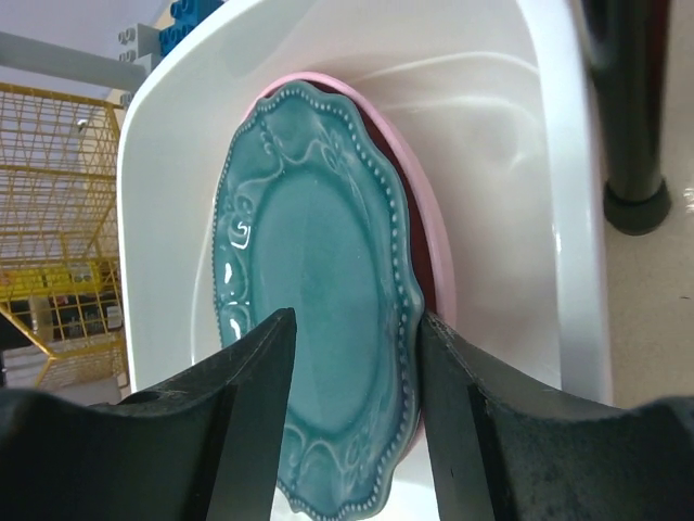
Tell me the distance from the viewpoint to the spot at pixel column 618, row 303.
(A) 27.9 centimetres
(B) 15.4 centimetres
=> B
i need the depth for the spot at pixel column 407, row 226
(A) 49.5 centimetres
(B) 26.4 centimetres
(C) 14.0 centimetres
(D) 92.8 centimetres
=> C
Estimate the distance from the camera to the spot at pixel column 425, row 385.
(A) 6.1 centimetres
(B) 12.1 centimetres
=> B
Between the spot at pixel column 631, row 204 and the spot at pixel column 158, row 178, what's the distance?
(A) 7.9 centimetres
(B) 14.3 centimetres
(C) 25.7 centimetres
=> C
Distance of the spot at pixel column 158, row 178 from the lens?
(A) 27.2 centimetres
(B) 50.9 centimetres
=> A
